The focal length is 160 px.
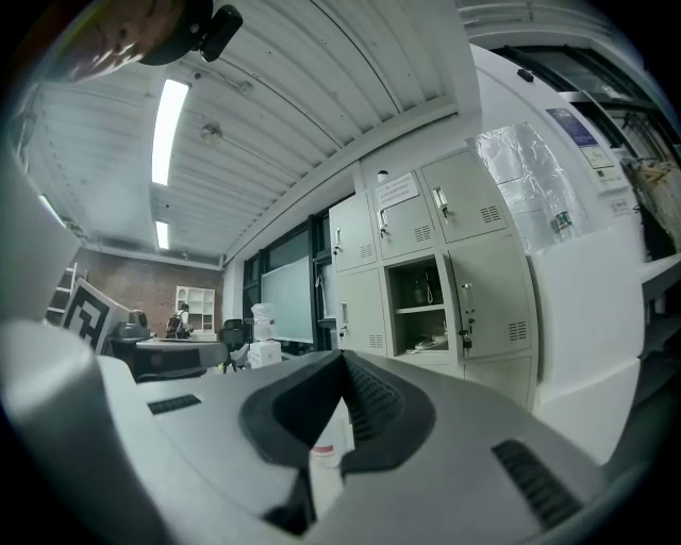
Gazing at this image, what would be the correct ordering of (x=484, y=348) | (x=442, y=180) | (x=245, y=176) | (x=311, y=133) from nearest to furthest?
1. (x=484, y=348)
2. (x=442, y=180)
3. (x=311, y=133)
4. (x=245, y=176)

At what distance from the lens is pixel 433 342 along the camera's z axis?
0.71m

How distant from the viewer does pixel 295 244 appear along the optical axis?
267.1 centimetres

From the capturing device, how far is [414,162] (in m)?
1.17

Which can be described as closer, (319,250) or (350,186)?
(350,186)

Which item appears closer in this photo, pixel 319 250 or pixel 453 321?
pixel 453 321

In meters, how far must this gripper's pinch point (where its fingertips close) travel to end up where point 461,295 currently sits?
0.62

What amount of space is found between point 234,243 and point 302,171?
2.78 m

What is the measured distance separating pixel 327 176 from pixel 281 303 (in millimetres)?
2092

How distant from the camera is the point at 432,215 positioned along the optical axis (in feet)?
2.08

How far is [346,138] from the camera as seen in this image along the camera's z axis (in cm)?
146.7

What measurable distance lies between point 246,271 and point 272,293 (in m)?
1.51

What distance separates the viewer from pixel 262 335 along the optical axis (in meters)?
1.75

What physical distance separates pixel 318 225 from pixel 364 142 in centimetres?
128.7

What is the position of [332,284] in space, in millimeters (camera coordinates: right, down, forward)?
(-143, 143, 1987)

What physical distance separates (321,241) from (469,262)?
1988mm

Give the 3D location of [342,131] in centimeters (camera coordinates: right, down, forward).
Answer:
(-2.0, -149.3, 136.9)

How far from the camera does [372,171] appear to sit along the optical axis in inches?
56.25

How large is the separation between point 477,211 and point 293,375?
781 mm

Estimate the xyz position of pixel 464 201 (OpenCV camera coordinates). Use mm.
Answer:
(507, -302, 552)

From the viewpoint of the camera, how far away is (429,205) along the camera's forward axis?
64.5cm

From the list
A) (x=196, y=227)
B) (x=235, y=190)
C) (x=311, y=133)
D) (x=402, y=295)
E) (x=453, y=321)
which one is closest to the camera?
(x=453, y=321)

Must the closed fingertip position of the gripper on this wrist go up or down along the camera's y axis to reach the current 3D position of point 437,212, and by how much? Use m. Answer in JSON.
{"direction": "up", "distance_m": 0.319}

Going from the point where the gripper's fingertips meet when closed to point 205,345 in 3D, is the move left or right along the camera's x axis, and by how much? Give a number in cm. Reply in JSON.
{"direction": "left", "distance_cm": 14.7}

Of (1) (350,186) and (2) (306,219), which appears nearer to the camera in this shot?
(1) (350,186)

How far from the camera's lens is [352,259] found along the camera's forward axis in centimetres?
87.1

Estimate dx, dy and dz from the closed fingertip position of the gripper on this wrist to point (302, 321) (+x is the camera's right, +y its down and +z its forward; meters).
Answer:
(-0.586, 0.649, 2.113)
